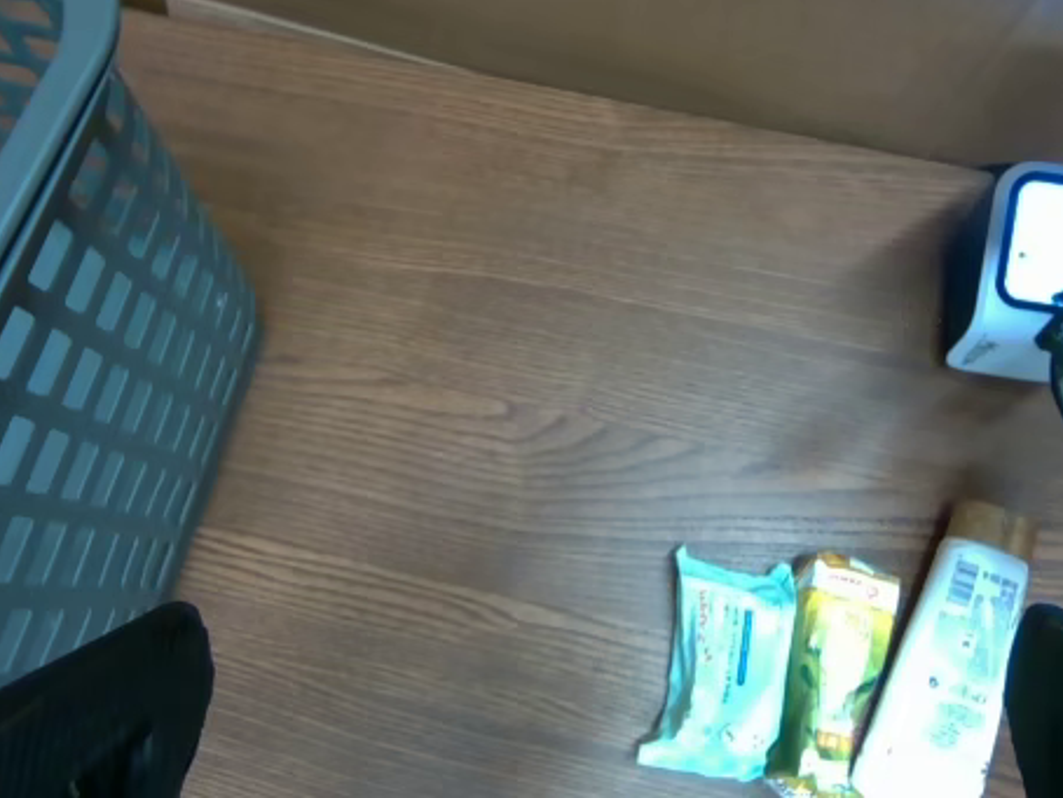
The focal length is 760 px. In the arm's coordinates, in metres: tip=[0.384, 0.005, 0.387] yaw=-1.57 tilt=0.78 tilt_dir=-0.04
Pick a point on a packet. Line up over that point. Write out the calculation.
Packet: pixel (736, 607)
Spot straight below the gripper: (565, 636)
Gap right in the picture ≈ 0.099 m
Gap up in the picture ≈ 0.018 m
Picture right, in the arm's axes = (cos(yaw), sin(yaw)) = (cos(-1.57), sin(-1.57)) = (0.001, -1.000)
Picture up, in the arm's axes = (-sin(yaw), cos(yaw)) = (1.000, 0.001)
Move = gap right × picture right + gap up × picture up = 0.099 × (0.001, -1.000) + 0.018 × (1.000, 0.001) = (0.018, -0.099) m
New position = tip + move = (0.384, 0.005) + (0.018, -0.099) = (0.402, -0.094) m
Length of the move = √(0.018² + (-0.099)²) = 0.101 m
Lined up before moving (within 0.02 m)? 0.101 ≥ 0.02, so no
